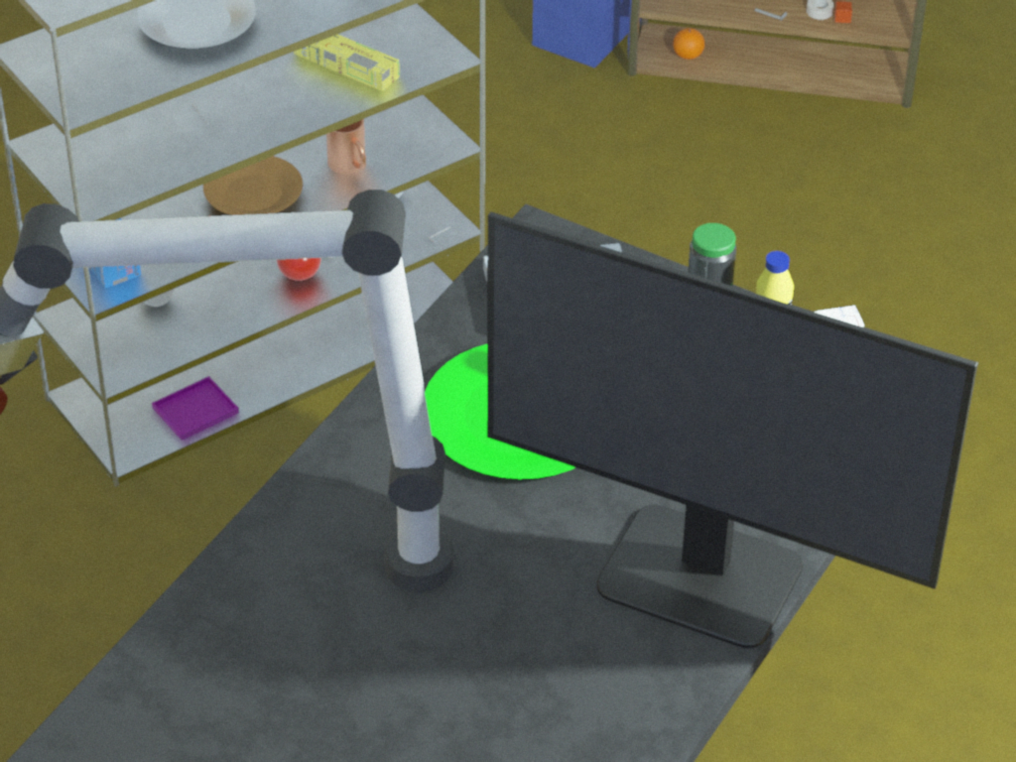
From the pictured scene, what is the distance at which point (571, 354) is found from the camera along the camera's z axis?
3.005 metres

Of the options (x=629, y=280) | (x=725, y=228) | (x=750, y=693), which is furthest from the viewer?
(x=750, y=693)

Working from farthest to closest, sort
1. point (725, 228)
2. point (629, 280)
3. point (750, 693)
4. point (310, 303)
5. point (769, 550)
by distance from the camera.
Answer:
point (310, 303)
point (750, 693)
point (725, 228)
point (769, 550)
point (629, 280)

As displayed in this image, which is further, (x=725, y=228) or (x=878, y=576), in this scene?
(x=878, y=576)

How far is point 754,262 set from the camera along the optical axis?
4.857 metres

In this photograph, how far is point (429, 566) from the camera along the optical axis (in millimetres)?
3128

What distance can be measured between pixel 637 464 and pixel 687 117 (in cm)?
220.0

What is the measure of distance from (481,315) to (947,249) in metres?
1.638

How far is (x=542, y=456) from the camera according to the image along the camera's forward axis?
3.302m

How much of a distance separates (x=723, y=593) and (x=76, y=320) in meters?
1.672

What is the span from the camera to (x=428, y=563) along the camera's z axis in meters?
3.132

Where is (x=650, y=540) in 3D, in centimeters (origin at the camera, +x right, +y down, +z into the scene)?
(17.6, 19.7, 319.6)

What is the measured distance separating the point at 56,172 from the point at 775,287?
132.2 cm

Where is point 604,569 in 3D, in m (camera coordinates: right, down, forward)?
(0.119, 0.230, 3.161)

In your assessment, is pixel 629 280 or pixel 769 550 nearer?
pixel 629 280

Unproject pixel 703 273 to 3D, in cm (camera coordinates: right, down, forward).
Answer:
(26.0, -14.3, 342.2)

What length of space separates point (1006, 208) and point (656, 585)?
207.8cm

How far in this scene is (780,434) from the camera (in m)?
2.939

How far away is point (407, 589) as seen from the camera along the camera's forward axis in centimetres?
314.1

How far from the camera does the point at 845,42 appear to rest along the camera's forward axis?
5363mm

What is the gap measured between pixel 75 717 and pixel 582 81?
2.556 meters

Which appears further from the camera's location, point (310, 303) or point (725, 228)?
point (310, 303)

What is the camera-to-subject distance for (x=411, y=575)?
312.1 cm
